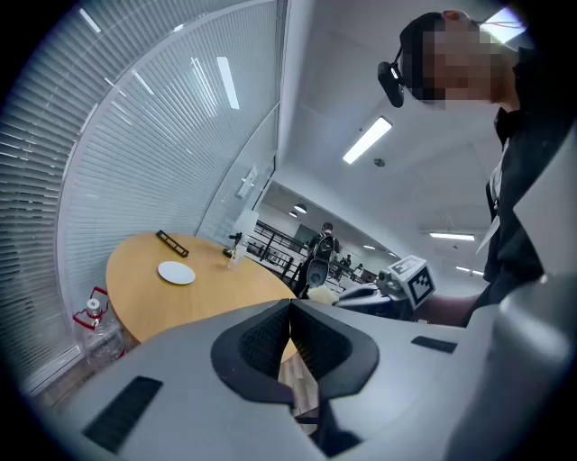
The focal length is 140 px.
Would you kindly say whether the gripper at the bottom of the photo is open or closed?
The gripper looks closed, or very nearly so.
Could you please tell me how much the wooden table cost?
The photo can't show that.
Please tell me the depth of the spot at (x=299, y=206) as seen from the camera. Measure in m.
~4.32m
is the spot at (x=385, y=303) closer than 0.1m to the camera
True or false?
False
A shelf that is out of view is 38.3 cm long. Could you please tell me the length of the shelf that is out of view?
The shelf is 38.3 cm long.
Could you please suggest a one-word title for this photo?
Workspace
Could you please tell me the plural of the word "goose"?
It is "geese".
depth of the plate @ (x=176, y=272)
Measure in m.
~0.45m
